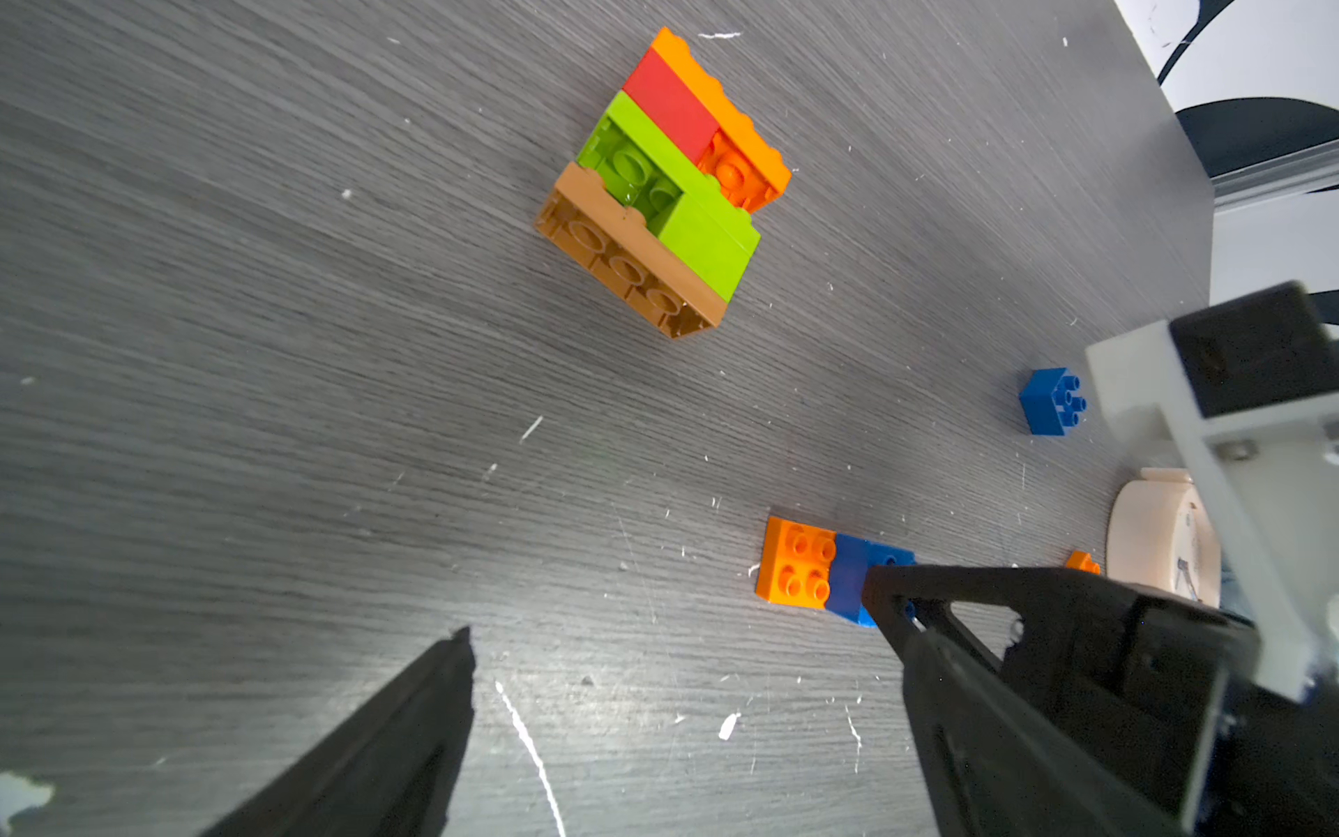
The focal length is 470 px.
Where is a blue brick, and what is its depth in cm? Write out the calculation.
Location: (1053, 402)
Edge pixels: (1043, 370), (1064, 435)
Apparent span = √((1064 − 1043)² + (435 − 370)²) = 68 px
Real span ≈ 4.3 cm
Depth = focal length × real span ÷ apparent span = 470 × 4.3 ÷ 68 = 29.7 cm
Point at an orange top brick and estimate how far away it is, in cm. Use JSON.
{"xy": [736, 126], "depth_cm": 16.4}
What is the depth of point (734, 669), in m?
0.193
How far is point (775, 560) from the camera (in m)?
0.193
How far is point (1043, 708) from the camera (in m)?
0.118
